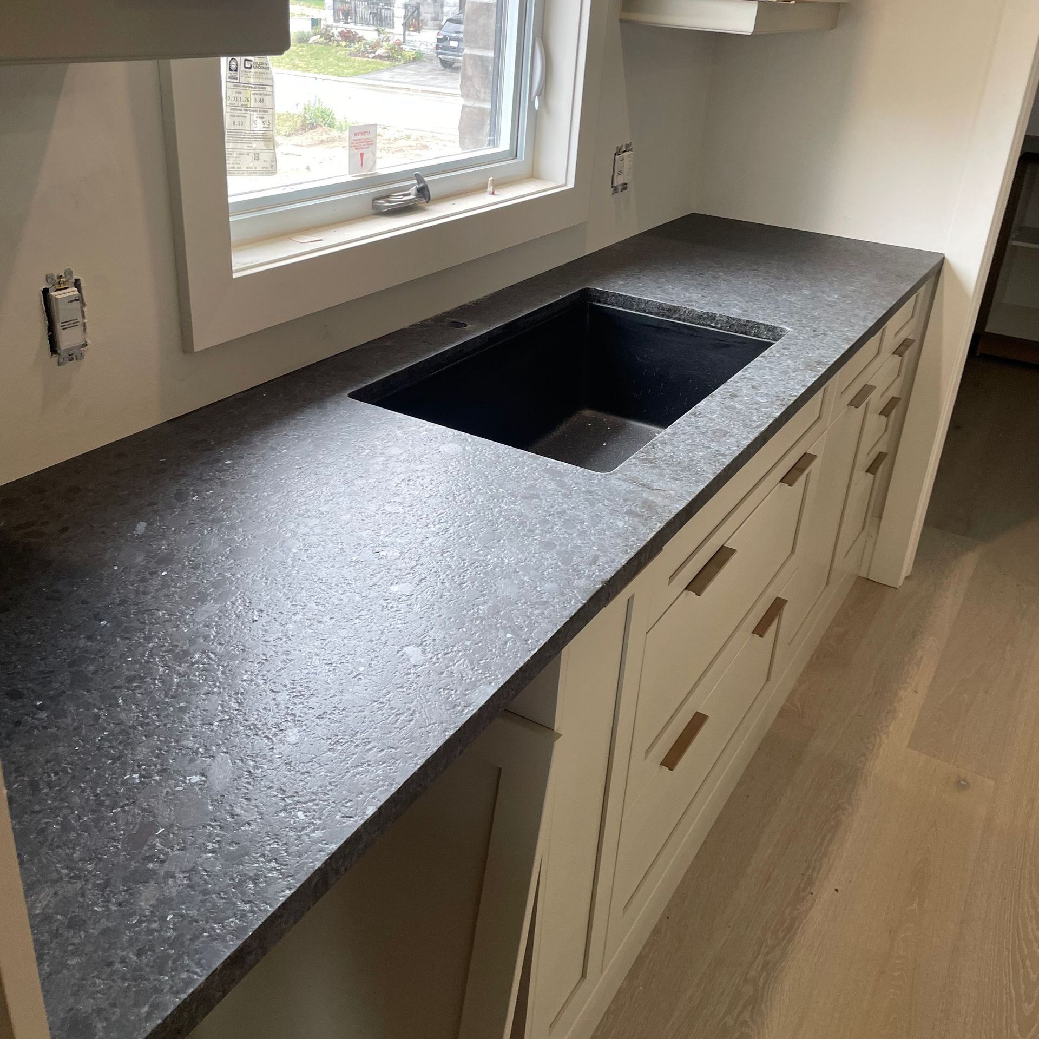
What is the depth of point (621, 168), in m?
2.174
